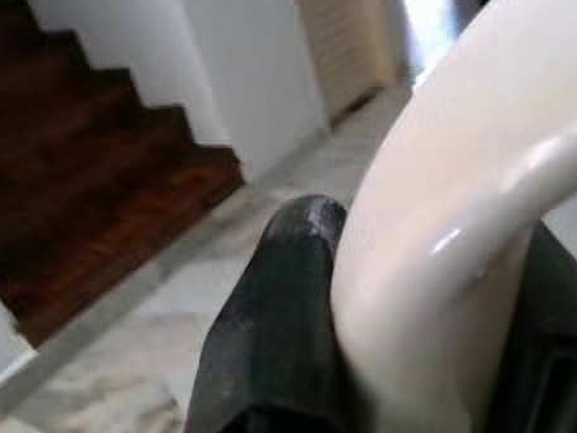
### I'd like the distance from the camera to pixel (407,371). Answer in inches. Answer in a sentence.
The z-distance from the camera to pixel (407,371) is 2.2 inches.

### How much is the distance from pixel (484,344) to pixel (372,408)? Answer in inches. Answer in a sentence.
The estimated distance from pixel (372,408) to pixel (484,344) is 0.6 inches.

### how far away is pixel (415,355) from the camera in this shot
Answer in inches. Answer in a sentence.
Pixel (415,355) is at a depth of 2.2 inches.

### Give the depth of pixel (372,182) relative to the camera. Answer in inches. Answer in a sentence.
From the viewpoint of this photo, pixel (372,182) is 2.4 inches away.

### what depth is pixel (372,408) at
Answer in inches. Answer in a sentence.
From the viewpoint of this photo, pixel (372,408) is 2.3 inches away.

